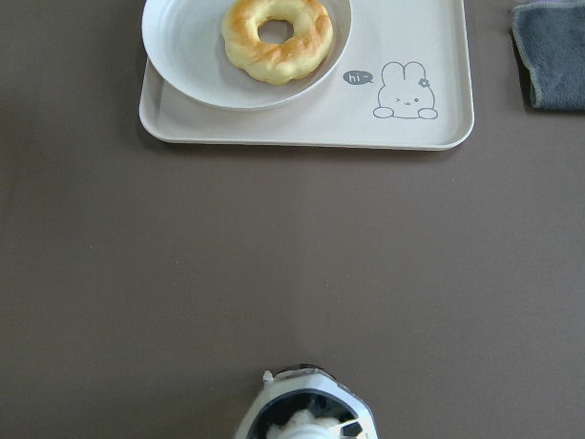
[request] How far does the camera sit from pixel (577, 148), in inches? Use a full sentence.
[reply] Seen from the camera, pixel (577, 148) lies at a depth of 15.8 in.
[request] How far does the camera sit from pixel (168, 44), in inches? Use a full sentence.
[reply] Seen from the camera, pixel (168, 44) lies at a depth of 17.0 in.
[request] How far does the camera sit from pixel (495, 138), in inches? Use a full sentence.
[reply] Seen from the camera, pixel (495, 138) lies at a depth of 16.0 in.
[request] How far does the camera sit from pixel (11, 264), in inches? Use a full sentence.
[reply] Seen from the camera, pixel (11, 264) lies at a depth of 14.9 in.
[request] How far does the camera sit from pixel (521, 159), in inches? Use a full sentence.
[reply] Seen from the camera, pixel (521, 159) lies at a depth of 15.7 in.
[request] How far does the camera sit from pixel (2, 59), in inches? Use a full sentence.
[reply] Seen from the camera, pixel (2, 59) lies at a depth of 17.3 in.
